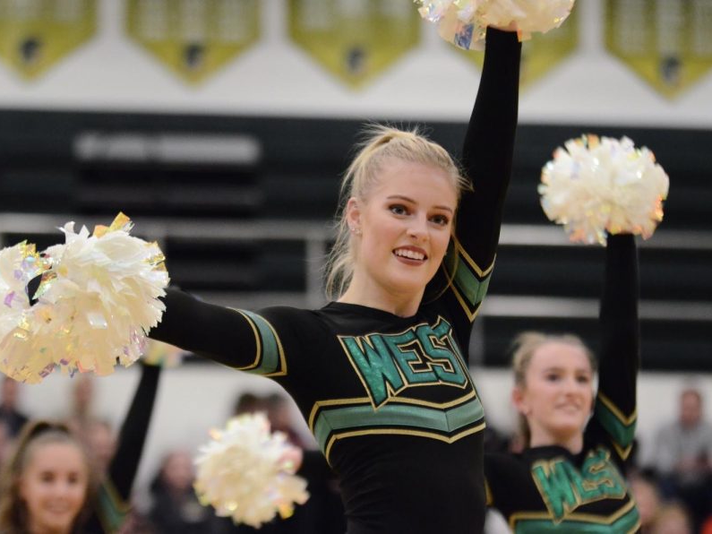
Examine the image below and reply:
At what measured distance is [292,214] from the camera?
17123mm

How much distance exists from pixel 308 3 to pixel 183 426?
495 cm

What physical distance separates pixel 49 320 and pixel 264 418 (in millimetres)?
3320

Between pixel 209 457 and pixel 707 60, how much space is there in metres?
11.6

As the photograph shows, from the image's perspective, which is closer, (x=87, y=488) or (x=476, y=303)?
(x=476, y=303)

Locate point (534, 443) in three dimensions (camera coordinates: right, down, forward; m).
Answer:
(0.45, 0.45, 6.54)

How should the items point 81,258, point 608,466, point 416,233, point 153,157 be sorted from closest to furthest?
point 81,258 < point 416,233 < point 608,466 < point 153,157

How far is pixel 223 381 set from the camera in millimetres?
13317

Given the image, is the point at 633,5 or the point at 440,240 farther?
the point at 633,5

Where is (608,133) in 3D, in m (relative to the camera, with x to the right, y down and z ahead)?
(1.71, -0.90, 17.42)

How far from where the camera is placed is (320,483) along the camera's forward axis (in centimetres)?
806

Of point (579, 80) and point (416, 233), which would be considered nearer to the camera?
point (416, 233)

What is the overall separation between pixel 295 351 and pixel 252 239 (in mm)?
12487

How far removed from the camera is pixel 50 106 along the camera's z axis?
16.4m

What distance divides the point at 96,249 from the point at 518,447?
10.4 ft

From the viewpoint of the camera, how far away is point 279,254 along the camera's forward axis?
16810 millimetres

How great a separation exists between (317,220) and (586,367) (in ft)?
33.7

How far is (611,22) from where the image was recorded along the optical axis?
1773 cm

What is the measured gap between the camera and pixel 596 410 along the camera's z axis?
6.32 m

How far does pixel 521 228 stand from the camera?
1668 centimetres

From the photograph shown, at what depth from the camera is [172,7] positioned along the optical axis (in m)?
17.1

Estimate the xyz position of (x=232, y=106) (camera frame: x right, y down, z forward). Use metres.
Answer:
(-0.82, -1.06, 16.93)

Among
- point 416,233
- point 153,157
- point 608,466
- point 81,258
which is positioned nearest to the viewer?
point 81,258
